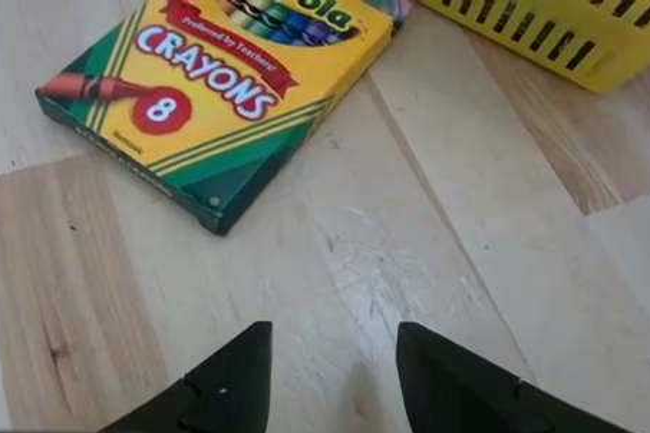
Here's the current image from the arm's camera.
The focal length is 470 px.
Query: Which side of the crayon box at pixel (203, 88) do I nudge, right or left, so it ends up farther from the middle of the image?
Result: right
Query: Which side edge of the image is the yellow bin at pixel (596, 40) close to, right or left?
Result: right
